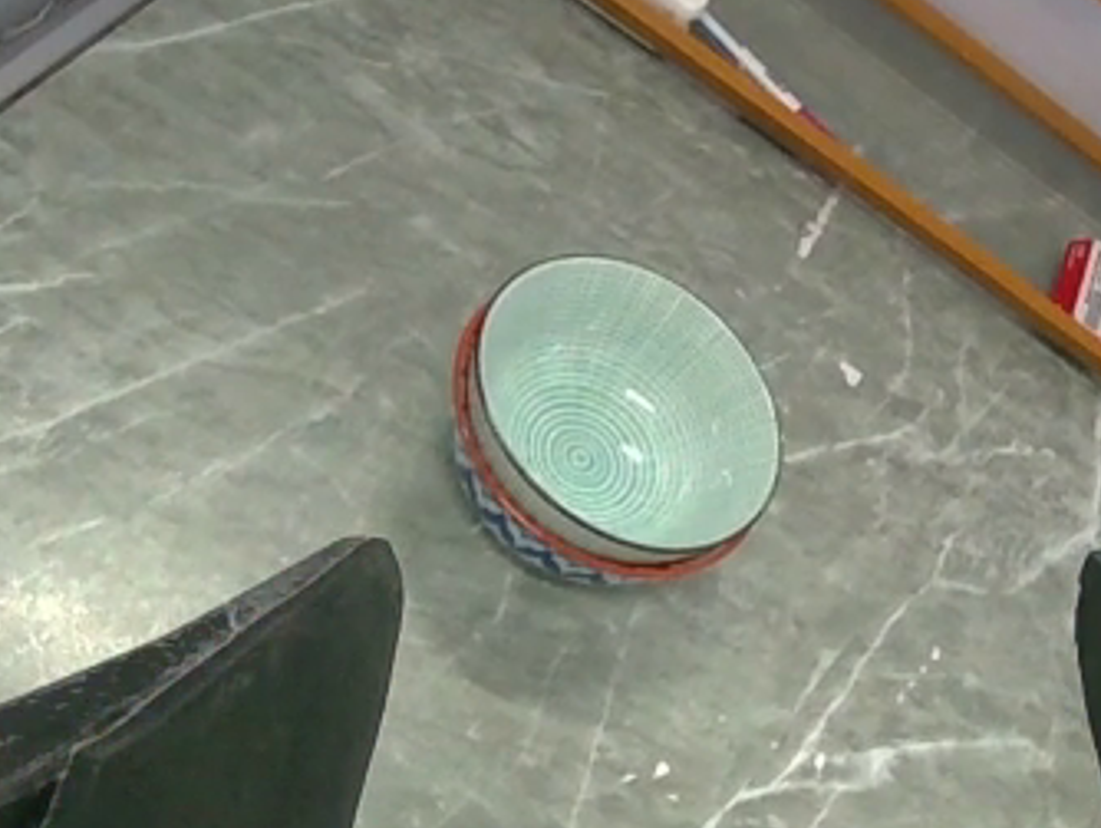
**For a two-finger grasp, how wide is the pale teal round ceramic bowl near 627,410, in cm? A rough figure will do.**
10

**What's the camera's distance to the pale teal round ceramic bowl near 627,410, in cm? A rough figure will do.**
46

